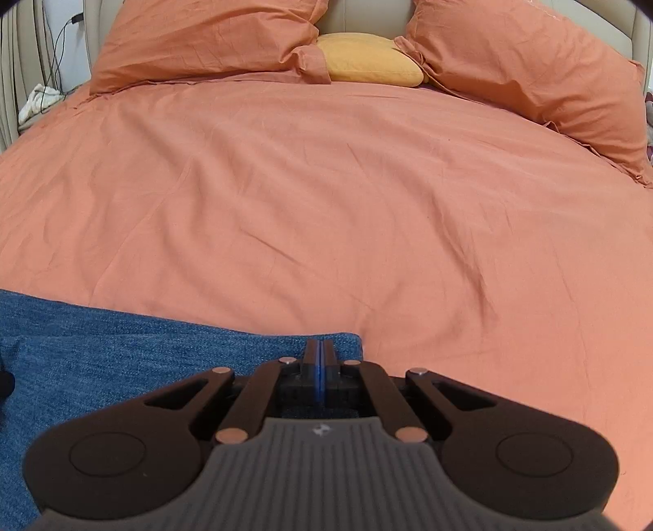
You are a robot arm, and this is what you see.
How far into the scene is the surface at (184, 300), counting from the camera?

17.8 cm.

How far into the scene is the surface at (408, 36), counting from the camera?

48.3 cm.

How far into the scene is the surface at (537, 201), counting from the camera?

25.9 cm.

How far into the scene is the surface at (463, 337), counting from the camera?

17.0 cm.

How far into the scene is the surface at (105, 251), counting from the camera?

20.5 cm.

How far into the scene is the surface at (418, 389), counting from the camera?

7.8 cm.

